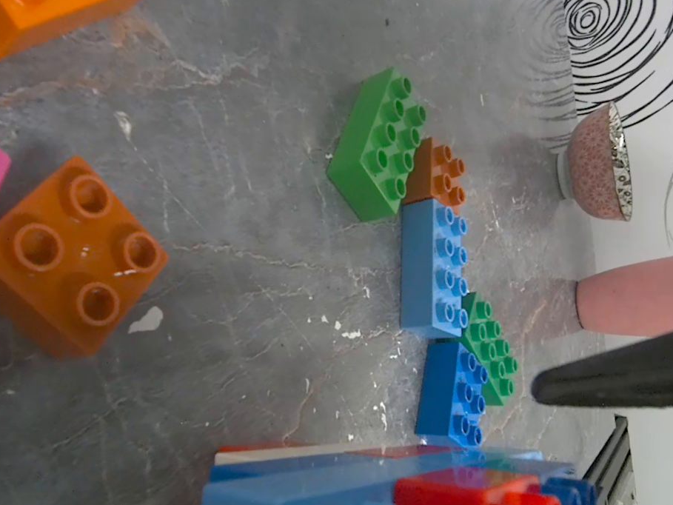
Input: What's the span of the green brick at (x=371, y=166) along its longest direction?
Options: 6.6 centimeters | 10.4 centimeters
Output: 6.6 centimeters
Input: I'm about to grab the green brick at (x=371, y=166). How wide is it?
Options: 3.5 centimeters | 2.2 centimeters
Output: 3.5 centimeters
